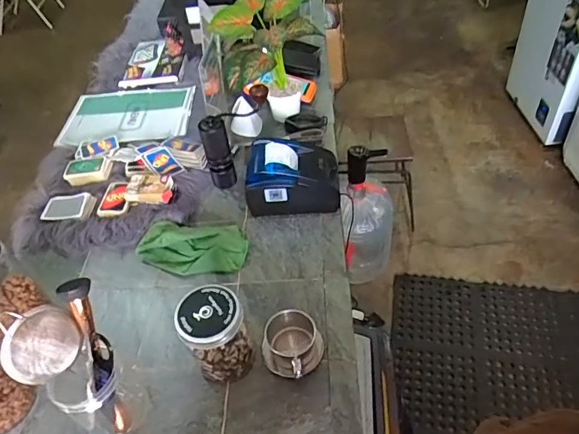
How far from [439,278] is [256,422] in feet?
4.936

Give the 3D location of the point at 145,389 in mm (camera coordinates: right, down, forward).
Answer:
(-217, 262, 689)

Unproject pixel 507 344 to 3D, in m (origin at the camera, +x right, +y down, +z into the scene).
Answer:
(0.827, 0.485, 1.730)

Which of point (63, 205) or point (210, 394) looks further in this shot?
point (63, 205)

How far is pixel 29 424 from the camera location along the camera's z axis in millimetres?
675

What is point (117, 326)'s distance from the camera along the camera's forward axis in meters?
0.774

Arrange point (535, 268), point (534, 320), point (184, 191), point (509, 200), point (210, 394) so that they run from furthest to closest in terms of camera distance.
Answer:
point (509, 200)
point (535, 268)
point (534, 320)
point (184, 191)
point (210, 394)

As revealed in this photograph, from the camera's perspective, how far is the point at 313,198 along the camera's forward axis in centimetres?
86.8

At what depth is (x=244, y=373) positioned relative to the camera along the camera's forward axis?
26.77 inches

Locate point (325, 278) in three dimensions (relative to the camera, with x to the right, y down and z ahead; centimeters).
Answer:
(6.2, 10.7, 79.5)

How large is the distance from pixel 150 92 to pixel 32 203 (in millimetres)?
461

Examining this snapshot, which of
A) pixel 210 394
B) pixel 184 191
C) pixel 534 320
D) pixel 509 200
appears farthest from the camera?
pixel 509 200

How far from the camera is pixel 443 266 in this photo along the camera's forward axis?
2024 mm

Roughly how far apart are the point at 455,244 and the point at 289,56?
4.212ft

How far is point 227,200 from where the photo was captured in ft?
3.126

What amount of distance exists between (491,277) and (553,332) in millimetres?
312

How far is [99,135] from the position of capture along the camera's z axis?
1140 mm

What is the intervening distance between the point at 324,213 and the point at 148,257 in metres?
0.344

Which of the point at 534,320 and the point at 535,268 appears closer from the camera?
the point at 534,320

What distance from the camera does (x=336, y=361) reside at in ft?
2.264

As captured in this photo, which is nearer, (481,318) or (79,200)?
(79,200)

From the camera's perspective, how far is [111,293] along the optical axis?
82.8 cm

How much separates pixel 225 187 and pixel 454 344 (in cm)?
121.6
